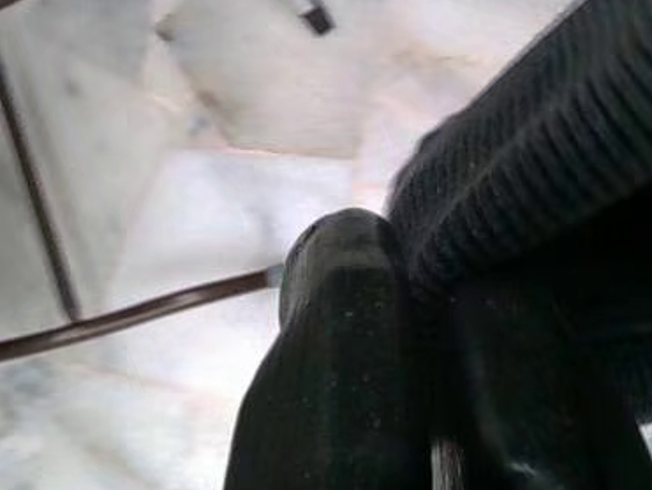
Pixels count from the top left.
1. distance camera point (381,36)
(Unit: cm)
approximately 79.3 cm
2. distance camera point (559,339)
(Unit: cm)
approximately 6.5 cm
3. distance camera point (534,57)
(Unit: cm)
approximately 7.3 cm
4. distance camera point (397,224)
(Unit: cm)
approximately 8.2 cm
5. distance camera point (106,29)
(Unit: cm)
approximately 95.8 cm
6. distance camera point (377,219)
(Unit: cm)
approximately 8.2 cm
